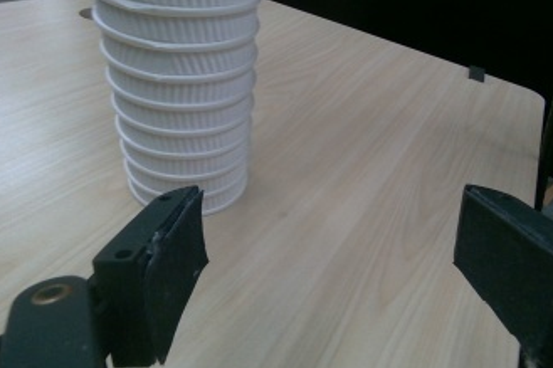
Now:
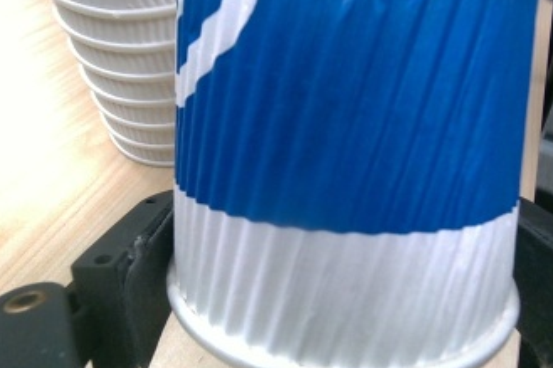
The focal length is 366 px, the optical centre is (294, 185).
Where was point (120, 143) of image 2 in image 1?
[136, 190]
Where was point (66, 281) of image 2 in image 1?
hidden
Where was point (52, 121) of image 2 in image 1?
[79, 165]
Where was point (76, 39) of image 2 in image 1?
[120, 95]
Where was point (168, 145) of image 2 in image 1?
hidden
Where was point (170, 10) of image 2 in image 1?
[204, 79]
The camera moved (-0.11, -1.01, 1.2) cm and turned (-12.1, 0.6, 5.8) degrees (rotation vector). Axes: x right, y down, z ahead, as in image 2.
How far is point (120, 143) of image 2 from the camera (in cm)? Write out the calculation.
In image 1: (136, 190)
Lens distortion: small
Without the rotation = (136, 190) rotated by (12.1, -0.6, -5.8) degrees = (126, 128)
Shift in y = 128 − 143 = -15 px
Pixels from centre = 128 − 185 = -57 px
Depth = (focal length × move down − pixels from centre × move ahead) / shift = (366 × (-1.01) − (-57) × 1.2) / (-15) = (-369.66 − (-68.4)) / (-15) = -301.26 / (-15) = 20.1 cm
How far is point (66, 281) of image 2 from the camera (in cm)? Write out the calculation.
In image 1: hidden, so can't triangulate
Estimated depth ≈ 16.7 cm
